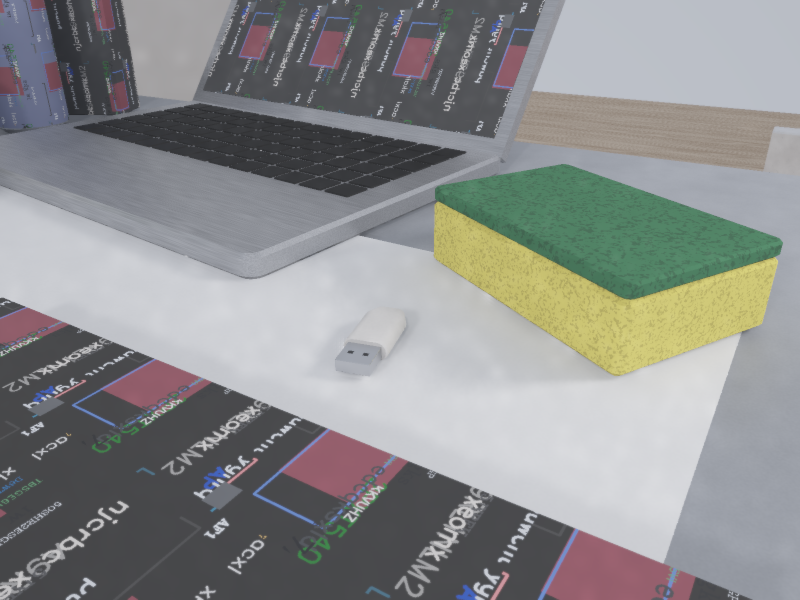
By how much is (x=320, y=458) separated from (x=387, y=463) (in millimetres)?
16

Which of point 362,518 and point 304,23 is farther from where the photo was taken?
point 304,23

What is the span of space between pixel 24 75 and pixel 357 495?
503 millimetres

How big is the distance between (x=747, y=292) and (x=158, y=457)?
0.196m

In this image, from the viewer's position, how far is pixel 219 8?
336.3 cm

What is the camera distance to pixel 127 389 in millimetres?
194

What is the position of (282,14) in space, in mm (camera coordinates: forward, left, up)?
(556, 95, 230)

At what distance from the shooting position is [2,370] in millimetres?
203

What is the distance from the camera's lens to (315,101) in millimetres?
515

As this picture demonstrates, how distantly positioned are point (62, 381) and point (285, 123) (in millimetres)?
341

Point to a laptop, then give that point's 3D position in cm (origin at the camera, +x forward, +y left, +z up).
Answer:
(301, 128), at (48.9, 7.0, 12.1)

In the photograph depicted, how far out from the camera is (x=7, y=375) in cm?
20.0

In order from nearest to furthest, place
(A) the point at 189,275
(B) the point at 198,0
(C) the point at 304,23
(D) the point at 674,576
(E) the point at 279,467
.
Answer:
(D) the point at 674,576, (E) the point at 279,467, (A) the point at 189,275, (C) the point at 304,23, (B) the point at 198,0

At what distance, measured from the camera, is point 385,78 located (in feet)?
1.591

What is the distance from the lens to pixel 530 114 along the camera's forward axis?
3.991m

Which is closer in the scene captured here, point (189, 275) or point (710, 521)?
point (710, 521)

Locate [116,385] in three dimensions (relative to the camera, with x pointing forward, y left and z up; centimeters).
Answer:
(19.5, 8.0, -2.4)

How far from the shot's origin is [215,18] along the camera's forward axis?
132.16 inches
